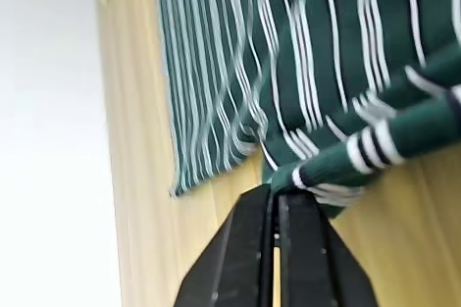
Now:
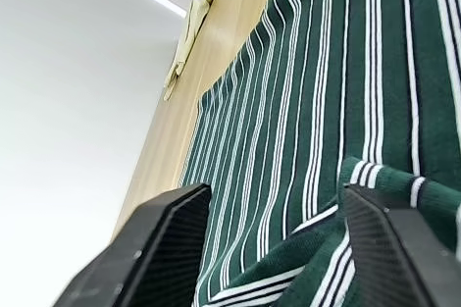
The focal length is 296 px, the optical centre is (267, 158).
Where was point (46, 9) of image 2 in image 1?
out of view
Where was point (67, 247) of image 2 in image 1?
[78, 169]
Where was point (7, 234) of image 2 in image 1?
[16, 171]
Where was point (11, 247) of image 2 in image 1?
[26, 181]
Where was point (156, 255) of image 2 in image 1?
on the gripper
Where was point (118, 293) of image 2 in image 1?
on the gripper
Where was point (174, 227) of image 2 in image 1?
on the gripper
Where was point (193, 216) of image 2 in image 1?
on the gripper
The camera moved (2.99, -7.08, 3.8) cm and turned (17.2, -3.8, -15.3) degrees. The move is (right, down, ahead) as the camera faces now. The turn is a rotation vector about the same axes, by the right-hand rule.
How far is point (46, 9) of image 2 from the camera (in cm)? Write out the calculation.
Same point in image 1: out of view, so can't triangulate
Estimated depth ~ 77.8 cm
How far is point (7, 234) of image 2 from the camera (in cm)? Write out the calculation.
Same point in image 1: (16, 171)
Lens distortion: small
With the camera's turn undone = (16, 171) rotated by (-17.2, 3.8, 15.3) degrees = (36, 195)
Parallax in y = 195 - 234 = -39 px
Pixels from centre = 195 - 158 = 37 px
Depth = (focal length * move down - pixels from centre * move ahead) / parallax = (296 * (-7.08) - 37 * 3.8) / (-39) = (-2095.68 - 140.6) / (-39) = -2236.28 / (-39) = 57.3 cm
